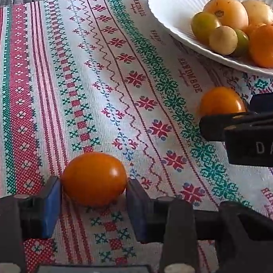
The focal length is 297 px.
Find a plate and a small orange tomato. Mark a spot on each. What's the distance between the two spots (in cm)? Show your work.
Plate: at (174, 3), depth: about 30.1 cm
Small orange tomato: at (94, 178), depth: about 14.5 cm
Gap across the image: about 17.8 cm
Depth gap = 30.1 - 14.5 = 15.6 cm
Straight-line distance = sqrt(gap across the image^2 + depth gap^2) = sqrt(17.8^2 + 15.6^2) = 23.7 cm
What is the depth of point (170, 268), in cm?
6.2
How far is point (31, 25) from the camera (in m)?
0.321
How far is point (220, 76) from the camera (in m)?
0.244
